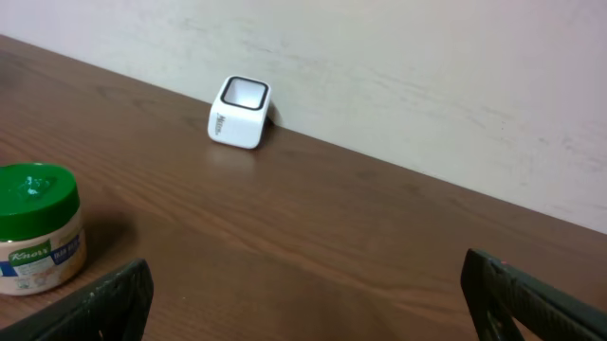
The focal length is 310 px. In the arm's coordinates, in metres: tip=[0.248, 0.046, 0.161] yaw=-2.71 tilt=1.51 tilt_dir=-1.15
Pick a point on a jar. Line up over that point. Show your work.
Jar: at (43, 245)
Going straight down, the gripper lands: below the image
Offset right in the image ≈ -0.162 m
Offset up in the image ≈ 0.095 m
Image right, in the arm's axes = (cos(yaw), sin(yaw)) = (cos(-2.71), sin(-2.71)) = (-0.908, -0.418)
Image up, in the arm's axes = (-sin(yaw), cos(yaw)) = (0.418, -0.908)
Move = offset right × image right + offset up × image up = -0.162 × (-0.908, -0.418) + 0.095 × (0.418, -0.908) = (0.187, -0.019) m
Target = tip + move = (0.248, 0.046) + (0.187, -0.019) = (0.435, 0.027) m
Distance to move = √(0.187² + (-0.019)²) = 0.188 m
Lined up before the move (within 0.02 m)? 0.188 ≥ 0.02, so no
